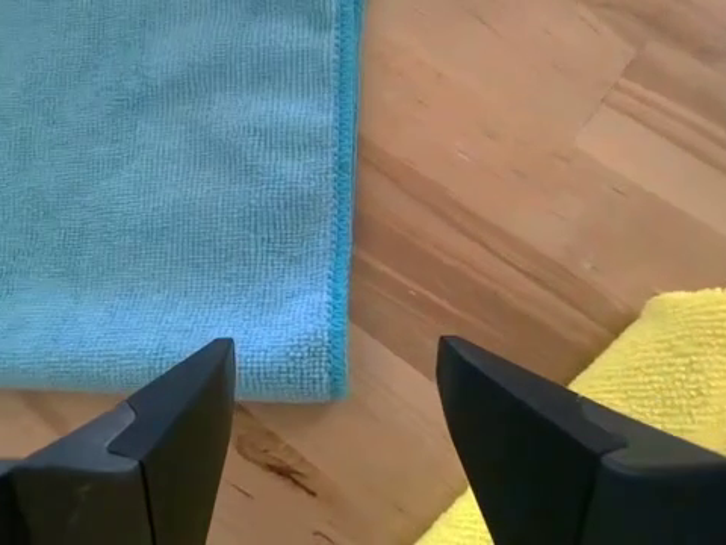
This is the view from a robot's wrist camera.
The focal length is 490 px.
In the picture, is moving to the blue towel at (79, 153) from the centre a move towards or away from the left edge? Towards.
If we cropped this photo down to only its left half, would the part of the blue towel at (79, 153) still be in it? Yes.
